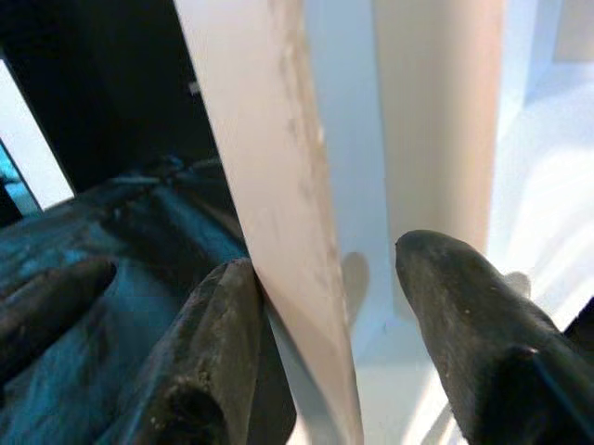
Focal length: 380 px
Input: How far is point <497, 406> located from point <222, 360>? (Unit: mm) Roughly is fine. Answer in a sentence.
Output: Point <497, 406> and point <222, 360> are 45 millimetres apart.
Input: How far is point <237, 91> located from point <289, 229>? (Unit: mm) Roughly is fine. Answer in a sentence.
Output: Point <237, 91> and point <289, 229> are 27 millimetres apart.
Input: How far is point <465, 271> located from point <420, 261>? (Unit: mm) Roughly is fine. Answer in a sentence.
Output: Point <465, 271> and point <420, 261> are 8 millimetres apart.
Input: How far off is point <203, 335> from whoever took this picture? (Unit: mm) Roughly is fine. Answer in a sentence.
Output: Along the camera's viewing axis, point <203, 335> is 65 millimetres out.
